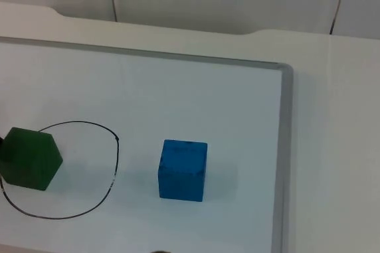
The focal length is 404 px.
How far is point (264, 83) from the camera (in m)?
0.613
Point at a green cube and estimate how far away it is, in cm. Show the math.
Position in the image: (29, 159)
Endpoints: (12, 185), (44, 133)
Span in pixels = sqrt((44 - 12)**2 + (185 - 133)**2) = 61 px
Actual span ~ 7.3 cm
Distance = focal length * actual span / span in pixels = 404 * 7.3 / 61 = 48.3 cm
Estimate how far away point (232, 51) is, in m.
0.683
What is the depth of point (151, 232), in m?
0.445
